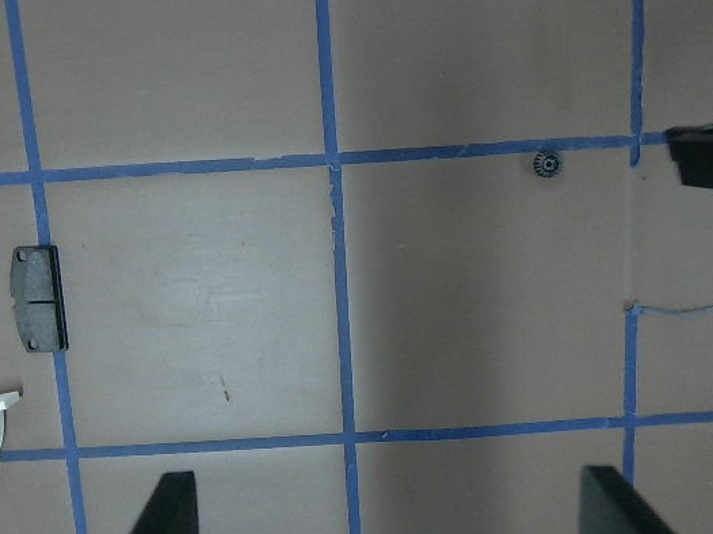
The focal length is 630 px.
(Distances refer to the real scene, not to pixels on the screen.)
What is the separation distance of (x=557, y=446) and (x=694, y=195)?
0.780ft

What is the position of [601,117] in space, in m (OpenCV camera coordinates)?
(0.193, -0.119, 0.502)

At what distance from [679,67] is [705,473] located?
34.8 cm

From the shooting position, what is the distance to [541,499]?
0.56 m

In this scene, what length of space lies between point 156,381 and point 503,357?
29.3cm

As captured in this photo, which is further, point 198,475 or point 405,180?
point 198,475

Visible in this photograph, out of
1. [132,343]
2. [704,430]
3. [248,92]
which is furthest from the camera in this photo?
[704,430]

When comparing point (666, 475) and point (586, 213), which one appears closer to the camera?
point (586, 213)

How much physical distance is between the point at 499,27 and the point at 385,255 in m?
0.20

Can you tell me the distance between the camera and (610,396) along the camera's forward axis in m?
0.55

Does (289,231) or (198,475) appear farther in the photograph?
(198,475)

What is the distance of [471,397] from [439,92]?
0.836 feet

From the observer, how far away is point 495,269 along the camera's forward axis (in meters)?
0.52

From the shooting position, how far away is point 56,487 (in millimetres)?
543

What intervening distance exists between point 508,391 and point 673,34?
31.3 centimetres

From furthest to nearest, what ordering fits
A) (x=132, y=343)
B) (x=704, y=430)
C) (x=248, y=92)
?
(x=704, y=430) → (x=132, y=343) → (x=248, y=92)

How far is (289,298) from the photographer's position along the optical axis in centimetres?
51.9

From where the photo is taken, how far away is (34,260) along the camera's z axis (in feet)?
1.62

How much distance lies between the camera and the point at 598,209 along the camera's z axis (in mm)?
515

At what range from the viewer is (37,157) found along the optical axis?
0.49 m

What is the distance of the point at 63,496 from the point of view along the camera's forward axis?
0.55 meters

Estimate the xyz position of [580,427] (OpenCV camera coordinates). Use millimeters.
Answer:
(192, 138, 549)

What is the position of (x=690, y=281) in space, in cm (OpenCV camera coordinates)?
(27.6, 1.2, 53.0)
